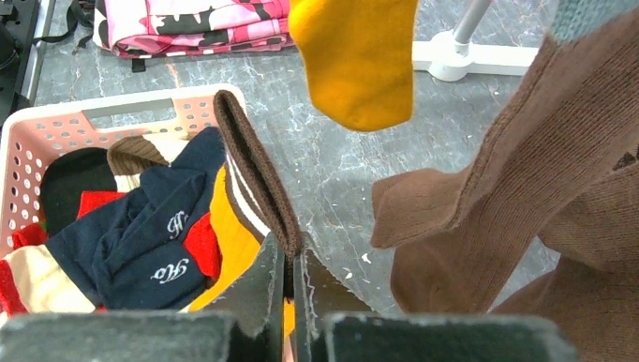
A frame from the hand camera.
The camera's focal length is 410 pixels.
- point (196,54) range from camera (centimetres): 49.5
- greater camera distance (point (77,81), point (512,81)): point (512,81)
- 3D distance between point (196,54) and point (271,137) (centimetres): 14.9
- point (347,306) depth (centimetres): 8.1
- point (271,137) depth from viewpoint (centimetres): 45.6
- point (320,214) depth (centimetres): 42.3
- 3D distance between point (320,214) and point (347,306) (centimetres): 34.2
- lens-to-point (151,298) distance (centimetres): 32.1
